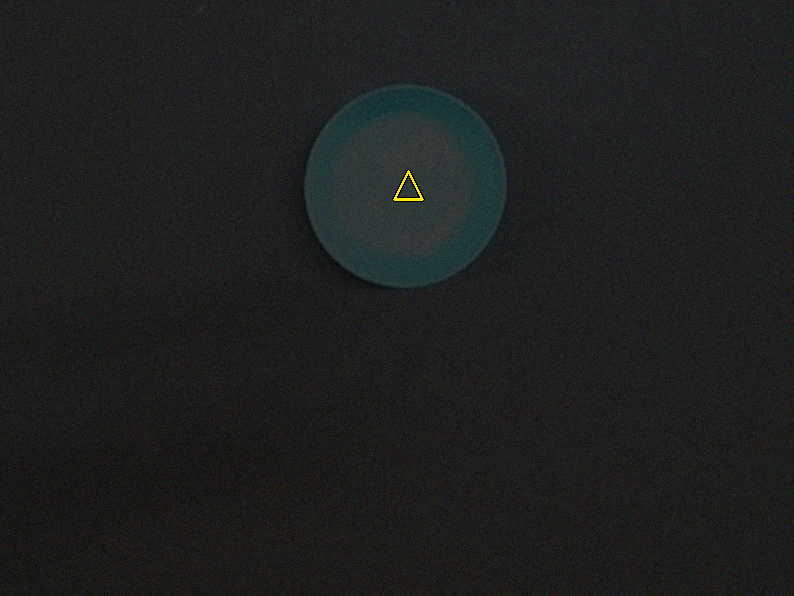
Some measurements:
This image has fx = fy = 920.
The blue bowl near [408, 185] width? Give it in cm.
That'd be about 12.6 cm.

